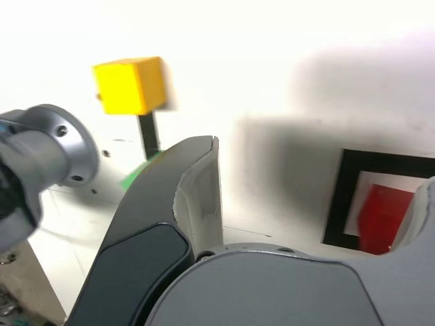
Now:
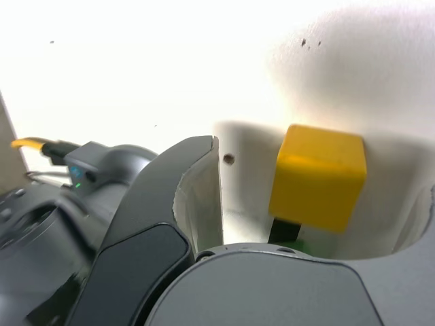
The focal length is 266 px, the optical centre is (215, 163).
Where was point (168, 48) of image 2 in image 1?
[40, 22]
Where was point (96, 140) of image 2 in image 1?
[18, 107]
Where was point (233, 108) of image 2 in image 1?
[88, 56]
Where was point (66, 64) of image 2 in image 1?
out of view
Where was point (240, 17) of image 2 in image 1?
out of view
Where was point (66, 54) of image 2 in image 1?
out of view
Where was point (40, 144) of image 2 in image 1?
out of view
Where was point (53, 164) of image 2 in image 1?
out of view
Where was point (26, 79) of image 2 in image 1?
out of view
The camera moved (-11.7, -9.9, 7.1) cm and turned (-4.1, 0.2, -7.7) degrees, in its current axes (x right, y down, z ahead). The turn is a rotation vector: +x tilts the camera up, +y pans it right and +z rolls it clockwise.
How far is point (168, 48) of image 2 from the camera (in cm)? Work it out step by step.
In image 1: (40, 22)
Lens distortion: small
Corrected for the turn = (40, 22) rotated by (4.1, -0.2, 7.7) degrees = (53, -27)
Disparity in x = 53 − 168 = -115 px
Pixels from centre = 53 − 215 = -162 px
Depth = (focal length × move right − pixels from centre × move ahead) ÷ disparity = (266 × (-11.7) − (-162) × 7.1) ÷ (-115) = (-3112.2 − (-1150.2)) ÷ (-115) = -1962 ÷ (-115) = 17.1 cm
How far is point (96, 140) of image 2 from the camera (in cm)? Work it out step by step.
In image 1: (18, 107)
Lens distortion: small
Corrected for the turn = (18, 107) rotated by (4.1, -0.2, 7.7) degrees = (23, 60)
Disparity in y = 60 − 140 = -80 px
Pixels from centre = 60 − 163 = -103 px
Depth = (focal length × move down − pixels from centre × move ahead) ÷ disparity = (266 × (-9.9) − (-103) × 7.1) ÷ (-80) = (-2633.4 − (-731.3)) ÷ (-80) = -1902.1 ÷ (-80) = 23.8 cm
